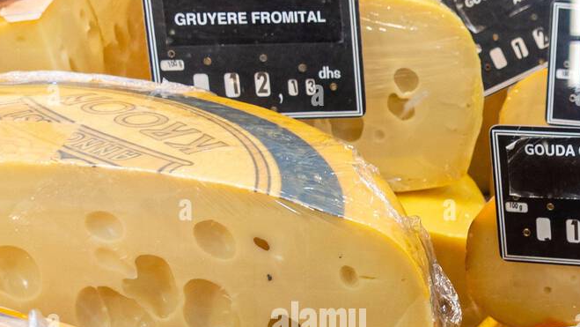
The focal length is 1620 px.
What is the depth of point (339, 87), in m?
0.920
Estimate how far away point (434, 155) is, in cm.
95.7
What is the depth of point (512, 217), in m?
0.828
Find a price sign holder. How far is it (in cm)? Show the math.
Pixel: (260, 42)
Opposite edges: (143, 19), (361, 63)
Apparent span = sqrt((361 - 143)**2 + (63 - 19)**2) = 222 px
Real span ~ 12.4 cm
Depth = focal length * real span / apparent span = 1620 * 12.4 / 222 = 90.5 cm
